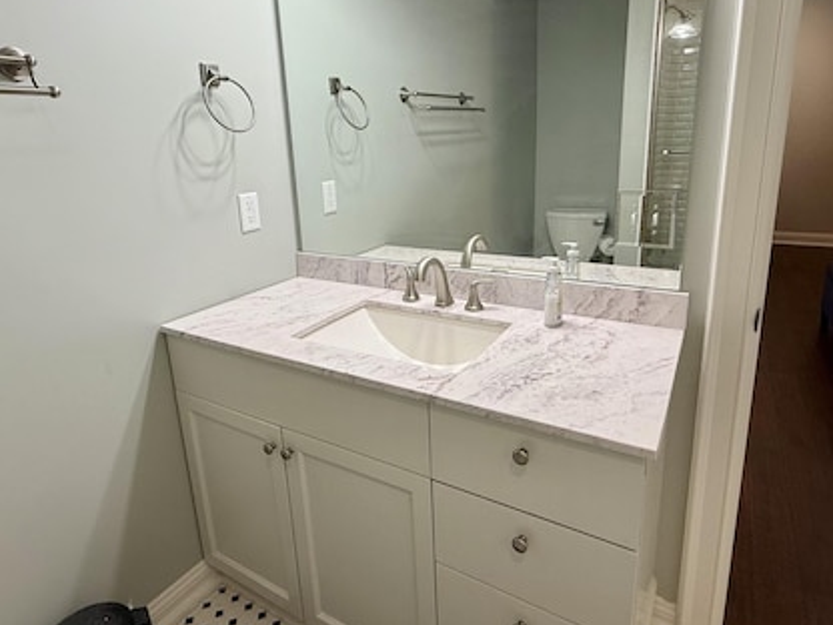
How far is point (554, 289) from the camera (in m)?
1.369
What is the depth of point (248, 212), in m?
1.724
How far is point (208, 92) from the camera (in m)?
1.533
